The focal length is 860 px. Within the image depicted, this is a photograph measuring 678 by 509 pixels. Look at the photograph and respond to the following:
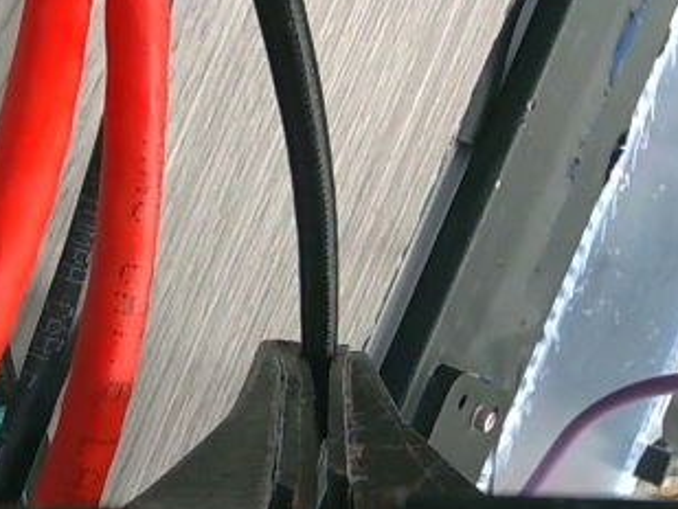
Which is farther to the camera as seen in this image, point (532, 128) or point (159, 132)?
point (532, 128)

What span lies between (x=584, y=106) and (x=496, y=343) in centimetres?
9.8

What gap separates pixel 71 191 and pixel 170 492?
0.072 metres

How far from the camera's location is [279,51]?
4.27 inches

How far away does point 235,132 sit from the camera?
172 millimetres

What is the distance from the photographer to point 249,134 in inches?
6.94

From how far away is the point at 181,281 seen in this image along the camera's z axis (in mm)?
173

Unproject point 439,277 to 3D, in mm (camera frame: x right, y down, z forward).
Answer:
(34, 8, 288)

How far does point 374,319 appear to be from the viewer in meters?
0.249

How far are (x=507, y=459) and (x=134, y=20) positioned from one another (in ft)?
1.141

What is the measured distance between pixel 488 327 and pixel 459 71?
0.113m

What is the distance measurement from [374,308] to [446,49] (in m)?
0.075

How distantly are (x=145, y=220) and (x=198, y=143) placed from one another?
0.085 meters

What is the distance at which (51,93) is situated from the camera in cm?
7.4

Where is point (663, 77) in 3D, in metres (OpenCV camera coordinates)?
(0.153, -0.083, 0.406)

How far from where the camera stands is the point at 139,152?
0.080 metres

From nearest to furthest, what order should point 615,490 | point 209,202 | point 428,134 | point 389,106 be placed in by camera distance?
point 209,202, point 389,106, point 428,134, point 615,490

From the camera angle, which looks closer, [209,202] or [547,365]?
[209,202]

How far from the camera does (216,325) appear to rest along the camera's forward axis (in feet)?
0.616

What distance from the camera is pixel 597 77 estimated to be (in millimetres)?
335

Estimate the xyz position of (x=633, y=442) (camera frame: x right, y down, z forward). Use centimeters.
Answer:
(23.0, 14.7, 67.2)

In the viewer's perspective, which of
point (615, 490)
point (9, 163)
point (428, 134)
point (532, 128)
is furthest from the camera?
point (615, 490)
